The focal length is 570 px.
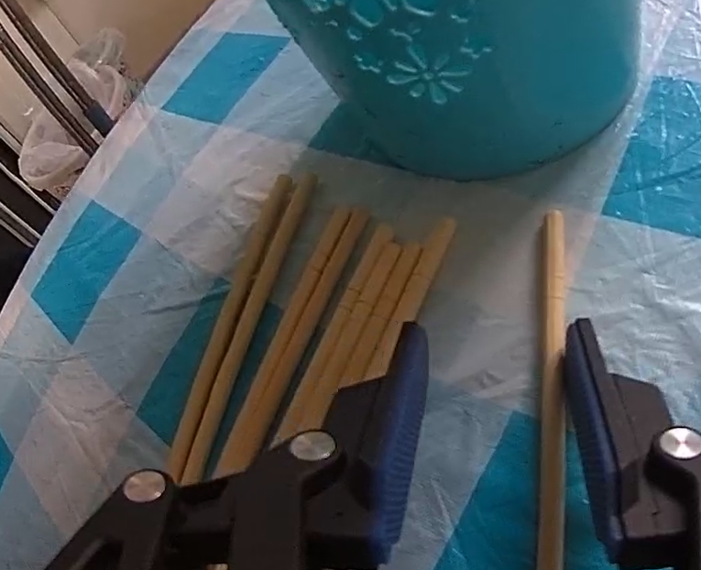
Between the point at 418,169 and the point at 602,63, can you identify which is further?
the point at 418,169

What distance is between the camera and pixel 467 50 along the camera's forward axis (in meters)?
0.116

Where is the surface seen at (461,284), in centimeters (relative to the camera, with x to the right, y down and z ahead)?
(2.9, 0.0, 14.6)

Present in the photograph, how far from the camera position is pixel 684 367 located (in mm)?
108

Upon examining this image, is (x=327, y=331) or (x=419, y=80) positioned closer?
(x=419, y=80)

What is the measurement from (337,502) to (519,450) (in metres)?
0.055

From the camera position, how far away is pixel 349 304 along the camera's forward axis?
155 mm

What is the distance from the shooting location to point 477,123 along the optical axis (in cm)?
13.7

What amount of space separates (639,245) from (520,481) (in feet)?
0.214

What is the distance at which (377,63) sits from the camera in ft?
0.417

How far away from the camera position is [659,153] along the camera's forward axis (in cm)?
13.4

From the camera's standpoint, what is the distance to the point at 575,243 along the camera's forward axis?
0.135 meters

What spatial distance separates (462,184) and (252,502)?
11.4cm

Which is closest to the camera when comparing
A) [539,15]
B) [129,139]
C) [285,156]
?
[539,15]

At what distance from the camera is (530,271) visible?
0.452ft

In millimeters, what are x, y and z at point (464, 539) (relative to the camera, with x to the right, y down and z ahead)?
(22, 57, 115)

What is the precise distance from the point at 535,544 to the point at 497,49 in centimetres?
10.9

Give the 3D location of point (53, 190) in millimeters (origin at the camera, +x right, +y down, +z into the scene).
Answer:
(-421, -110, 699)

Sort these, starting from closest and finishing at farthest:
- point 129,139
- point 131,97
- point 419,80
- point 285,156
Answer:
point 419,80
point 285,156
point 129,139
point 131,97

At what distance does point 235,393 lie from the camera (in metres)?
0.162

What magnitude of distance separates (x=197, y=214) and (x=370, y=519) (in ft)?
0.521

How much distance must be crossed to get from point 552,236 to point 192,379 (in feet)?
0.382

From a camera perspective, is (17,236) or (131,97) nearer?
(17,236)
